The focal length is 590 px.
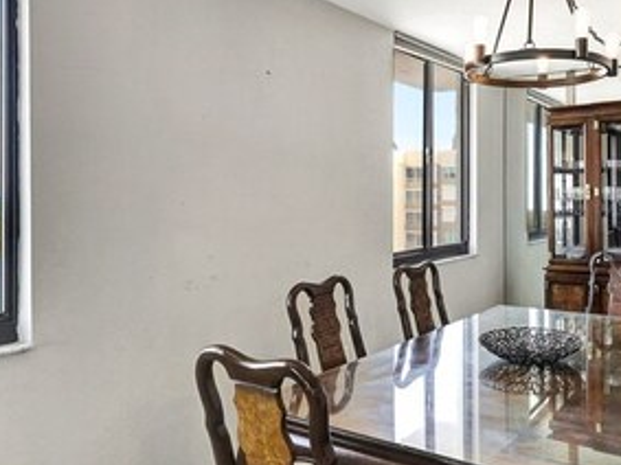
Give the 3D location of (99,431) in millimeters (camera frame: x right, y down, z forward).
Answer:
(-742, 734, 2548)

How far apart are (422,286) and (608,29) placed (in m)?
2.19

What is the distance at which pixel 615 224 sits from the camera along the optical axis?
4199mm

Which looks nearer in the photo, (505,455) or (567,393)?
(505,455)

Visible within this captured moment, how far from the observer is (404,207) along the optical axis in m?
4.18

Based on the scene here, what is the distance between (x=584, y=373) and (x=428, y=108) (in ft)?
9.05

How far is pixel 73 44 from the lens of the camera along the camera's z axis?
7.82ft

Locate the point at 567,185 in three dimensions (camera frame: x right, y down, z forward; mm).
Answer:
(2086, -378, 4446)

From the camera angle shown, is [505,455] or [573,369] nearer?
[505,455]

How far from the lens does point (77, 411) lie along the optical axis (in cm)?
248

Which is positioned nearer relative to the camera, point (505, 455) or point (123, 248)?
point (505, 455)

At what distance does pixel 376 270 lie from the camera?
150 inches

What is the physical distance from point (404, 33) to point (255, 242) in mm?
1902

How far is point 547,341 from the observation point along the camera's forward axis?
7.10 feet

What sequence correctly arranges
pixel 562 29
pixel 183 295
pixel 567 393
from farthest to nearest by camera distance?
pixel 562 29 → pixel 183 295 → pixel 567 393

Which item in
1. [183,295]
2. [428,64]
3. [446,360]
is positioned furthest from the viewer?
[428,64]

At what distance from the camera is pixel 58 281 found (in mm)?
2402

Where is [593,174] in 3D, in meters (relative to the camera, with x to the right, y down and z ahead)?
(2.21, -0.45, 4.23)

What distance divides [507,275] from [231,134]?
3341 millimetres

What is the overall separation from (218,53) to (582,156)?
295 centimetres

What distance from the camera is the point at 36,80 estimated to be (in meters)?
2.30

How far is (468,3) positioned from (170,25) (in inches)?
65.2

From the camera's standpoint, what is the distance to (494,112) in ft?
16.6
